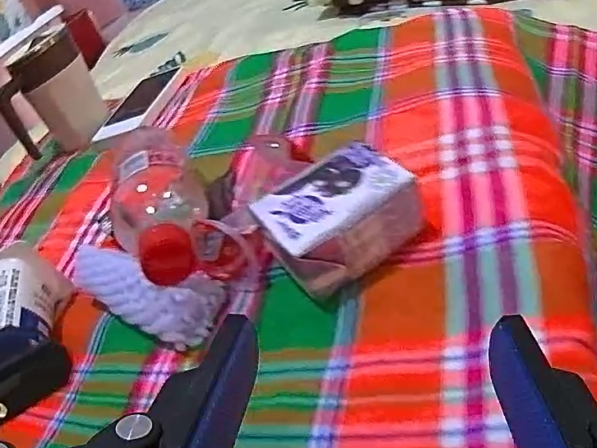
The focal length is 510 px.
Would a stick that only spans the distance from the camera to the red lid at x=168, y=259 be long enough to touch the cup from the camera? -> No.
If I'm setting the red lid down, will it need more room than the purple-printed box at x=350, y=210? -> No.
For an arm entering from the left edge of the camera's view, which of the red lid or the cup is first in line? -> The cup.
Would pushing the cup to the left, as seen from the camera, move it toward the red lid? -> No.
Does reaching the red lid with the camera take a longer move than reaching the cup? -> No.
